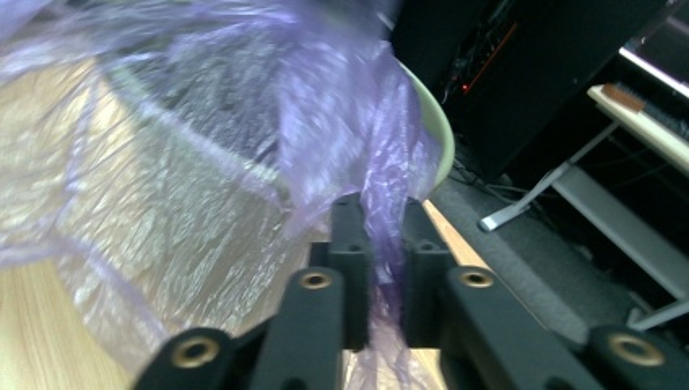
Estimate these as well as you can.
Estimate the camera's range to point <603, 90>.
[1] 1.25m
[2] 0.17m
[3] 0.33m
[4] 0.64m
[1] 1.25m
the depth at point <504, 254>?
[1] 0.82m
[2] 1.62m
[2] 1.62m
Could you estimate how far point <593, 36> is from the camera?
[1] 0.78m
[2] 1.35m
[2] 1.35m
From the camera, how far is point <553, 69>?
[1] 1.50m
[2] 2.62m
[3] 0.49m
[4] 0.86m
[1] 1.50m
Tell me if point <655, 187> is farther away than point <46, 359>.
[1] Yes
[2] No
[1] Yes
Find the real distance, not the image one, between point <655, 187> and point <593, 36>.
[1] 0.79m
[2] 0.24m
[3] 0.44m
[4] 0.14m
[1] 0.79m
